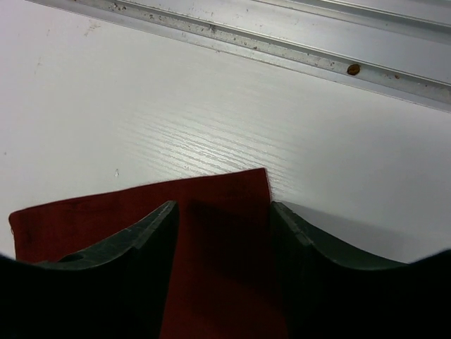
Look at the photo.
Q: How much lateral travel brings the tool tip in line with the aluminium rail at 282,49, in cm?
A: right: 3.4 cm
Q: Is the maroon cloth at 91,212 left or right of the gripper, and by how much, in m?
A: left: 0.087 m
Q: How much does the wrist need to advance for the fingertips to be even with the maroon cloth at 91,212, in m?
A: 0.015 m
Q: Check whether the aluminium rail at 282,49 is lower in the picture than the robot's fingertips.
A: no
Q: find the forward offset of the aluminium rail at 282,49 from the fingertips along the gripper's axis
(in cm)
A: 7.4 cm
